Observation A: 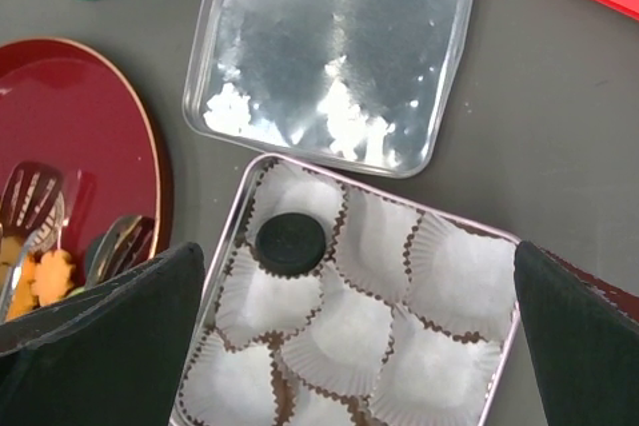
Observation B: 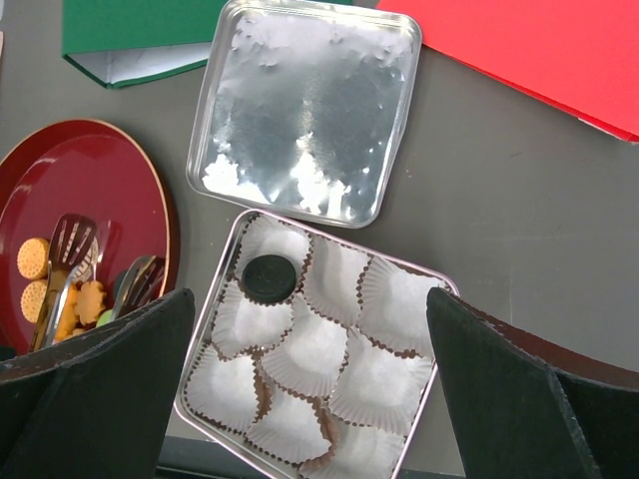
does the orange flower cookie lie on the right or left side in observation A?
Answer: Left.
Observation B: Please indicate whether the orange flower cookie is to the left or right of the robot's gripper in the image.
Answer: Left.
